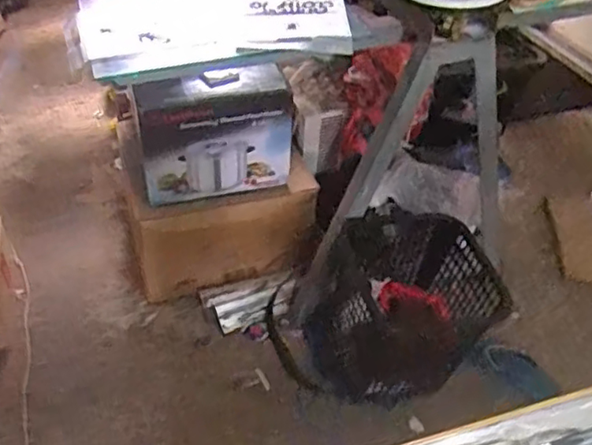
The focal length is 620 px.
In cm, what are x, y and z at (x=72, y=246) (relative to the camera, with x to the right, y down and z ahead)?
(-75.1, 8.1, 203.4)

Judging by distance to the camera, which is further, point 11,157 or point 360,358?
point 11,157

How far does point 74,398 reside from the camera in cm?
164.0

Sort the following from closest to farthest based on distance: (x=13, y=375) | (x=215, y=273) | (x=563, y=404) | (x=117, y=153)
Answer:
(x=563, y=404)
(x=13, y=375)
(x=215, y=273)
(x=117, y=153)

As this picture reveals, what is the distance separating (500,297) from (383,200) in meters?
0.403

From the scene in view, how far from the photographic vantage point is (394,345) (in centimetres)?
168.5

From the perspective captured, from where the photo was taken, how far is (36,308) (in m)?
1.806

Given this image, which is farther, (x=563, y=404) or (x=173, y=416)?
(x=173, y=416)

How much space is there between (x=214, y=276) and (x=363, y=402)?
1.841ft

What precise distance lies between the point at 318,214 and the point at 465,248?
44.0cm

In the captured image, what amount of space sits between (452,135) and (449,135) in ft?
0.038

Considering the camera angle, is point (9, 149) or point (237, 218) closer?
point (237, 218)

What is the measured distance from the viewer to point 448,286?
5.562 feet

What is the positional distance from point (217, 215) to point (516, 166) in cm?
139.6

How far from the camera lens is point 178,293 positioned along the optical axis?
1.855 metres

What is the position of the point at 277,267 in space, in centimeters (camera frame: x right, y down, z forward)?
(-6.0, 13.6, 191.5)

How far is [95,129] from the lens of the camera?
2476mm

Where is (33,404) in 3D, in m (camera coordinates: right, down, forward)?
(-0.696, 0.482, 1.601)

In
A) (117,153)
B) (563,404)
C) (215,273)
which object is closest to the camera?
(563,404)

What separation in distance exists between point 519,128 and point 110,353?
1844mm

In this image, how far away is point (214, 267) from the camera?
6.123 ft

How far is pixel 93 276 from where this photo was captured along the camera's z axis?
77.13 inches

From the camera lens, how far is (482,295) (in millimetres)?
1657
